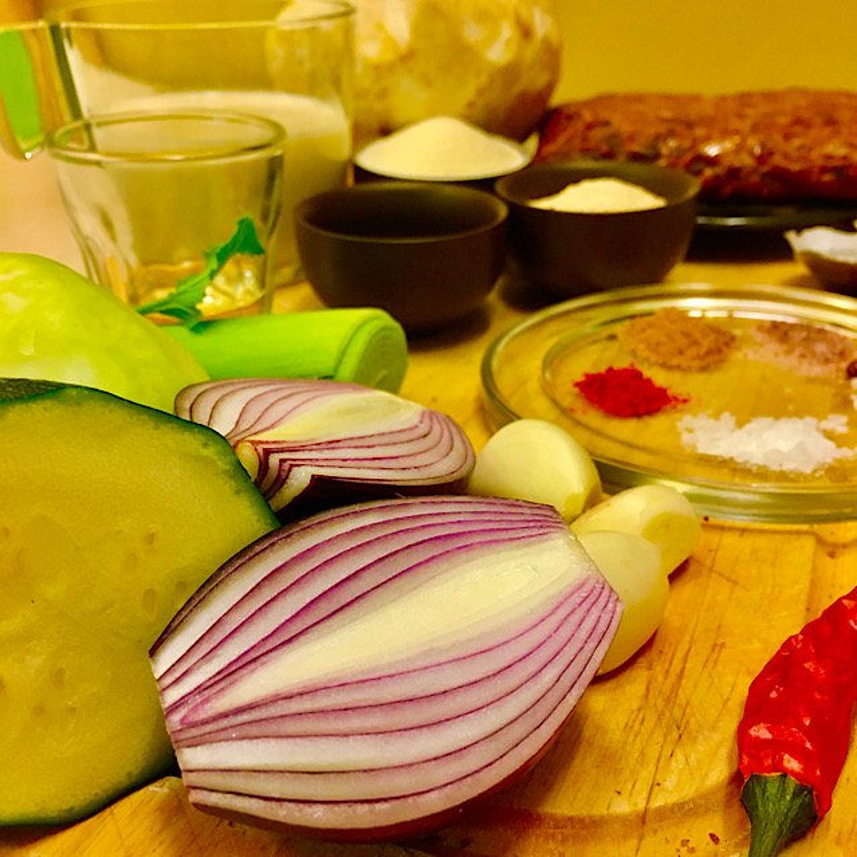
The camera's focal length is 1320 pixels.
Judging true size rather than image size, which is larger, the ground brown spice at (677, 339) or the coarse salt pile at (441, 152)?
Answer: The coarse salt pile is bigger.
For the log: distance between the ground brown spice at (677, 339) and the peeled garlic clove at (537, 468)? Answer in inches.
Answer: I get 3.3 inches.
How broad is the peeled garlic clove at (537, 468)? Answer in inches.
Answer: Roughly 0.6 inches.
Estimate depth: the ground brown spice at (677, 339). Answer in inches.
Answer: 13.0 inches, roughly.
